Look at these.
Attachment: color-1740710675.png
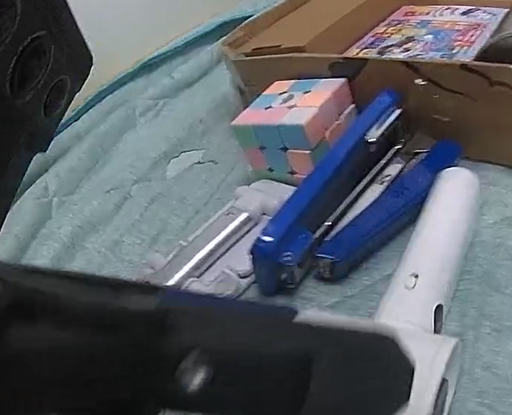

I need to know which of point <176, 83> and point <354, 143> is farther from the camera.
point <176, 83>
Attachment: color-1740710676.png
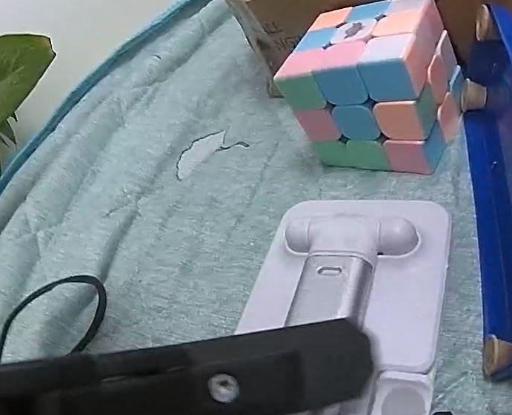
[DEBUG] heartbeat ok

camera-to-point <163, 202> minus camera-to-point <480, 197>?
0.121 metres
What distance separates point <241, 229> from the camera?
0.199 metres
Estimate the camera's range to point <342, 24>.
0.170 metres
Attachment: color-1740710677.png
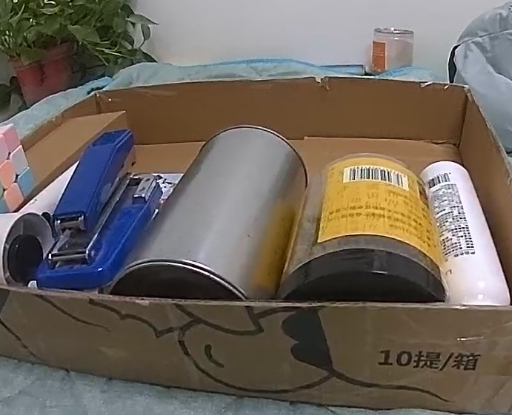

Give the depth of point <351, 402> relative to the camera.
0.208 metres
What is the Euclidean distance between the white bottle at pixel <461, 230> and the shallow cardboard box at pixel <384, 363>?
0.108 metres
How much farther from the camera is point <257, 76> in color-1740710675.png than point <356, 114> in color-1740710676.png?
0.169 metres
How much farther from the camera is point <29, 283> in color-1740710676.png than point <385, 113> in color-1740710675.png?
0.040 metres
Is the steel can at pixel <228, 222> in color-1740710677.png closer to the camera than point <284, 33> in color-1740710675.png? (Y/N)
Y
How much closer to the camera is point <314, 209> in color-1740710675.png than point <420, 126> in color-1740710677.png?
0.247 metres
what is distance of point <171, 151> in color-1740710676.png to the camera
0.299 metres
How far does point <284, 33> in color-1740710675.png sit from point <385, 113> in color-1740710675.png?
0.170 metres
